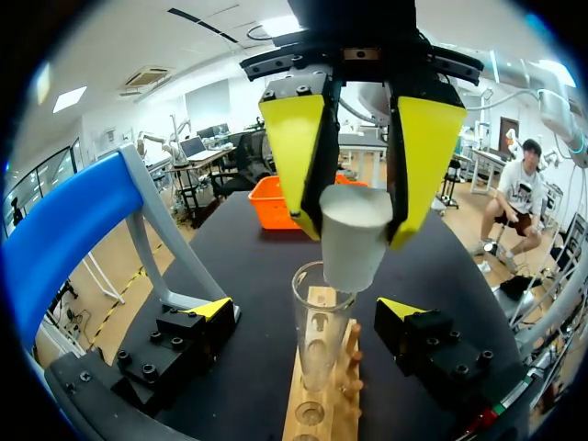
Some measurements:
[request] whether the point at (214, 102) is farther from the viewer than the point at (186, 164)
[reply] Yes
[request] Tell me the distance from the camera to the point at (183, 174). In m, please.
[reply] About 1.97 m
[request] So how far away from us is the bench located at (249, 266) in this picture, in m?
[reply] About 0.36 m
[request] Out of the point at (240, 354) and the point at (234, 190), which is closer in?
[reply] The point at (240, 354)
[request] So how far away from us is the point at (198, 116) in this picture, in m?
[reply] About 4.58 m
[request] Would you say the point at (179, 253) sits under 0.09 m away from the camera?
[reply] No
